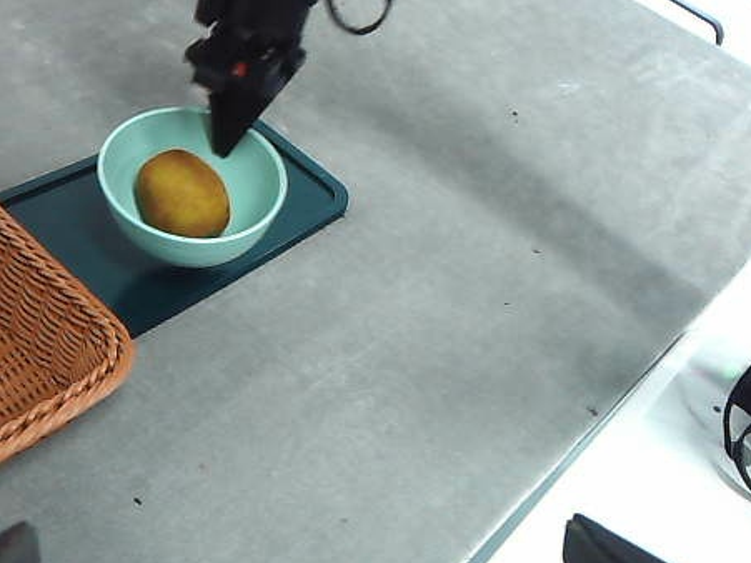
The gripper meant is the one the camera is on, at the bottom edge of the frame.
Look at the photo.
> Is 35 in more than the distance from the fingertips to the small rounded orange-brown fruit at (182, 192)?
Yes
